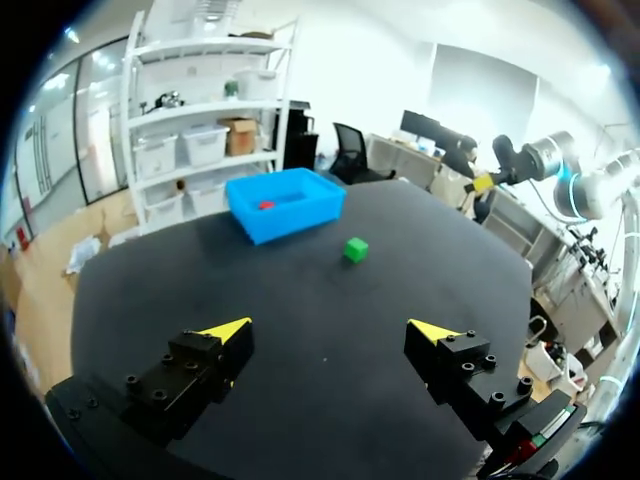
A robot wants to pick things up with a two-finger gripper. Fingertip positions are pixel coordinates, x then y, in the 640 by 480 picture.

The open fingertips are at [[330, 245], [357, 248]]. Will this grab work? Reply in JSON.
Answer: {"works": false, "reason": "finger_hits_object"}

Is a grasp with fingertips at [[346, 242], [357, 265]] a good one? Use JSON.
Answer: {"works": true}

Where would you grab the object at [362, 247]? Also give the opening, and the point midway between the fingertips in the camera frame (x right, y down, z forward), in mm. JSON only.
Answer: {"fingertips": [[341, 252], [368, 254]], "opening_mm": 55, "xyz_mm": [49, 17, 401]}

